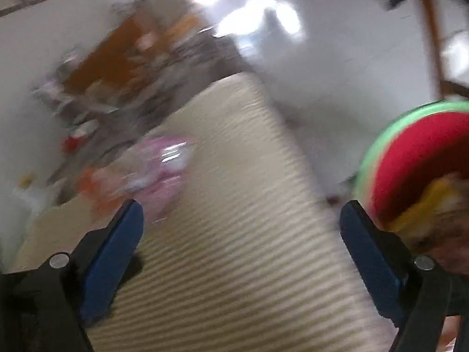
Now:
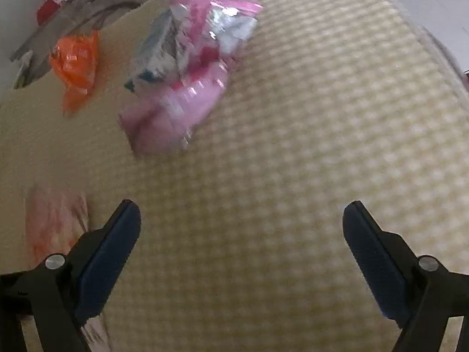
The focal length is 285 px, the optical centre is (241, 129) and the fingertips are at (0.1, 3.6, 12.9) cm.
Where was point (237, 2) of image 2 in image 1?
[179, 139]
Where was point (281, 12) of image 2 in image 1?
[208, 138]
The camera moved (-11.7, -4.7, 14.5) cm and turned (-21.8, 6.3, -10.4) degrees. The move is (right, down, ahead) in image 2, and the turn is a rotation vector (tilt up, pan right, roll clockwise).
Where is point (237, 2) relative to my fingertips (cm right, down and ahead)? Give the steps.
In image 1: (179, 139)
Lens distortion: small
With the camera's turn undone = (179, 139) rotated by (21.8, -6.3, 10.4) degrees = (149, 9)
Parallax in x = 149 - 237 = -88 px
Pixels from centre = 149 - 241 = -92 px
Depth = (focal length × move right - pixels from centre × move ahead) / parallax = (285 × (-11.7) - (-92) × 14.5) / (-88) = (-3334.5 - (-1334)) / (-88) = -2000.5 / (-88) = 22.7 cm
Right of the camera ≈ -0.3 cm
Down from the camera ≈ -10.9 cm
Offset = (right, down, depth) - fingertips = (-0.3, -10.9, 22.7) - (0.1, 3.6, 12.9) = (-0.4, -14.5, 9.8) cm
Is that point where the fingertips would close? no
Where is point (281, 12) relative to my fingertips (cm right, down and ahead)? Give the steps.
In image 1: (208, 138)
Lens distortion: small
With the camera's turn undone = (208, 138) rotated by (21.8, -6.3, 10.4) degrees = (181, 15)
Parallax in x = 181 - 281 = -100 px
Pixels from centre = 181 - 241 = -60 px
Depth = (focal length × move right - pixels from centre × move ahead) / parallax = (285 × (-11.7) - (-60) × 14.5) / (-100) = (-3334.5 - (-870)) / (-100) = -2464.5 / (-100) = 24.6 cm
Right of the camera ≈ 3.7 cm
Down from the camera ≈ -10.8 cm
Offset = (right, down, depth) - fingertips = (3.7, -10.8, 24.6) - (0.1, 3.6, 12.9) = (3.6, -14.4, 11.7) cm
Is that point where the fingertips would close? no
